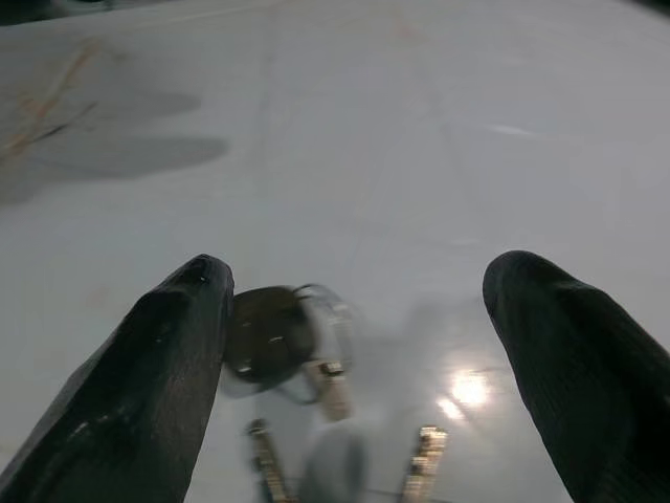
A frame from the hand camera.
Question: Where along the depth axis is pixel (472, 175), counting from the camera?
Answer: 226 mm.

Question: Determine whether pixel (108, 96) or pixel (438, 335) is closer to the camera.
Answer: Pixel (438, 335).

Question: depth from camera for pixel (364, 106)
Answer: 252 mm.

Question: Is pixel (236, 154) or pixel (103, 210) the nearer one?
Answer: Pixel (103, 210).

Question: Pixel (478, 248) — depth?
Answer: 190 mm.

